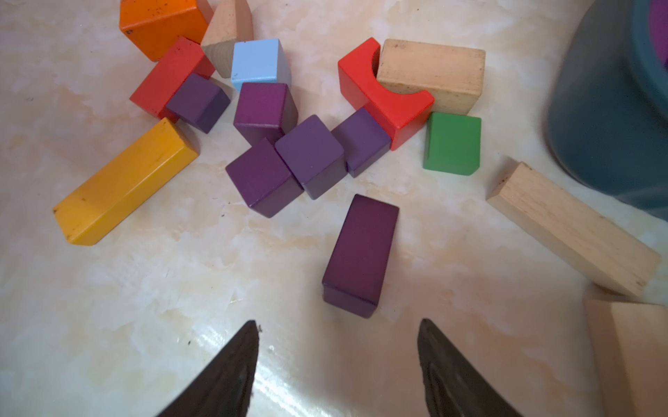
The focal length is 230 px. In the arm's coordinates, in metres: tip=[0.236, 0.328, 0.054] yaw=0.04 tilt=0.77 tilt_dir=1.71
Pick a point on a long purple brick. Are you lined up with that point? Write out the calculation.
Long purple brick: pixel (353, 278)
Spot straight below the gripper: (343, 318)
Error right in the image ≈ 0.006 m
Error up in the image ≈ 0.021 m
Image right, in the arm's axes = (cos(yaw), sin(yaw)) = (cos(0.04), sin(0.04)) = (0.999, 0.040)
Image up, in the arm's axes = (-sin(yaw), cos(yaw)) = (-0.040, 0.999)
Move = error right × image right + error up × image up = 0.006 × (0.999, 0.040) + 0.021 × (-0.040, 0.999) = (0.005, 0.021) m
Goal = tip + move = (0.236, 0.328) + (0.005, 0.021) = (0.241, 0.349) m
Length of the move = √(0.005² + 0.021²) = 0.022 m
Lined up (within 0.02 m)? 0.022 ≥ 0.02, so no
